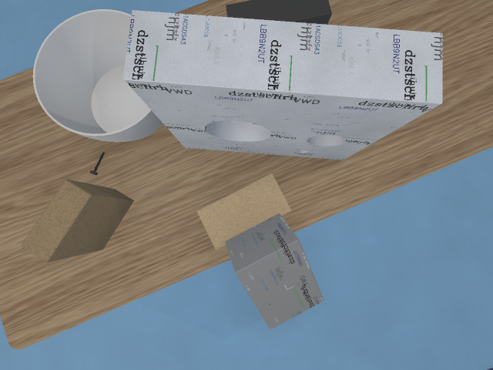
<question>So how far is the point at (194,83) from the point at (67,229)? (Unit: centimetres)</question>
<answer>14.5 cm</answer>
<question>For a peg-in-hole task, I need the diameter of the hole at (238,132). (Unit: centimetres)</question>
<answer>5.3 cm</answer>
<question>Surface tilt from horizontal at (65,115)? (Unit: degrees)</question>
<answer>81°</answer>
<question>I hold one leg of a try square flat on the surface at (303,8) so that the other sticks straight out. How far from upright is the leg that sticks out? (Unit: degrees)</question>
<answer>0°</answer>
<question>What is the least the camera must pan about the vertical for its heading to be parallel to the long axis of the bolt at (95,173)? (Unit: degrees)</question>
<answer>22°</answer>
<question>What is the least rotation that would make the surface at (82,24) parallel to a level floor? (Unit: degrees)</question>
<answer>86°</answer>
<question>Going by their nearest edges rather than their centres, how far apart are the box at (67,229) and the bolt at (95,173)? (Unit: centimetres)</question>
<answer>2.3 cm</answer>
